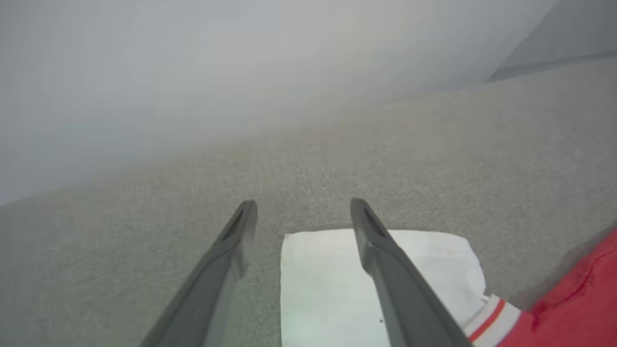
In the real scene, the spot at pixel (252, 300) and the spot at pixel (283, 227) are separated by 5.0 centimetres, point to point.
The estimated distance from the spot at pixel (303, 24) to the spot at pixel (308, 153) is 20.3 centimetres.
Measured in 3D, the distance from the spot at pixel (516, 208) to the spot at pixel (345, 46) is 30.0 centimetres.
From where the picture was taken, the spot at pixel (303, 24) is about 29.7 centimetres away.
